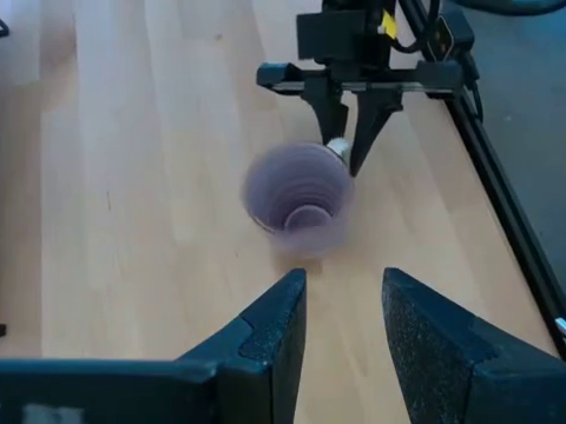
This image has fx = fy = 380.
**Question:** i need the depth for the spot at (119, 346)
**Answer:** Around 37.1cm.

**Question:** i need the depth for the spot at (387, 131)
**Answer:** Around 43.2cm.

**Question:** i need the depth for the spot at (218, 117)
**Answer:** Around 45.6cm.

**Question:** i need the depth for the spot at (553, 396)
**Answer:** Around 4.0cm.

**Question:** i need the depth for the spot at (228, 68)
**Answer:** Around 48.0cm.

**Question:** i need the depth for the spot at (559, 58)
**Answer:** Around 146.2cm.

